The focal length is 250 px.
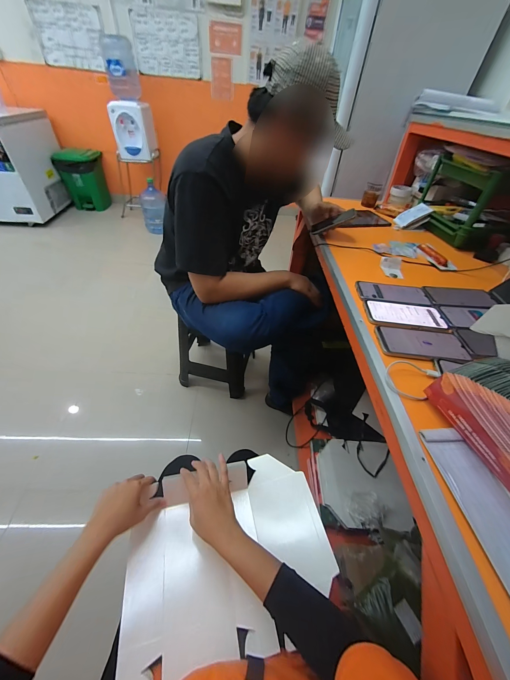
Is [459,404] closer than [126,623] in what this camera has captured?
Yes

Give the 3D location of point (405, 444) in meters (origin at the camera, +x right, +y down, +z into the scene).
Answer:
(0.216, 0.150, 0.366)

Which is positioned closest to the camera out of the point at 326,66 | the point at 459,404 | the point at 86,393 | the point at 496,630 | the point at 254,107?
the point at 496,630

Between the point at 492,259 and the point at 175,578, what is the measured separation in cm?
119.7

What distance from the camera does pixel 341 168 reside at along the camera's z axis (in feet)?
3.996

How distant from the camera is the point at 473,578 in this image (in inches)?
10.29

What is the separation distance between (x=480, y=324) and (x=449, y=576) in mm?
343

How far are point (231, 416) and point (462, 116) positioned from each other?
146.5 cm

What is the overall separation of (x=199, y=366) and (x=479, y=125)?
131.4 centimetres

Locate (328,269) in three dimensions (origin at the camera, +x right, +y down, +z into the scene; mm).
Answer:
(216, -207, 743)

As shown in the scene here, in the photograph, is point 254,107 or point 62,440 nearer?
point 254,107

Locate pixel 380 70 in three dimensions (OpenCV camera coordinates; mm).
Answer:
(477, -1019, 961)

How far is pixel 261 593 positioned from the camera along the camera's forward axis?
358 millimetres

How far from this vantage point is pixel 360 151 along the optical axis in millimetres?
1140

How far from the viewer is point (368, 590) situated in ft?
2.009

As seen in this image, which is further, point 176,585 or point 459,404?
point 176,585

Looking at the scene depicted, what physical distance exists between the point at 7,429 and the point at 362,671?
7.069ft

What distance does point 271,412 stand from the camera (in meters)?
1.303

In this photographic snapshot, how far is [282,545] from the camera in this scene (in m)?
0.466

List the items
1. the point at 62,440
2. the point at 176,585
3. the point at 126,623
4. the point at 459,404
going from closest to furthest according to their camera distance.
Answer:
1. the point at 459,404
2. the point at 126,623
3. the point at 176,585
4. the point at 62,440

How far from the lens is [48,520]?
3.363 ft

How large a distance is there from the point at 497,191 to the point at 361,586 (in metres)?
1.388

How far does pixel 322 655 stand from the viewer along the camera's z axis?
1.067 ft
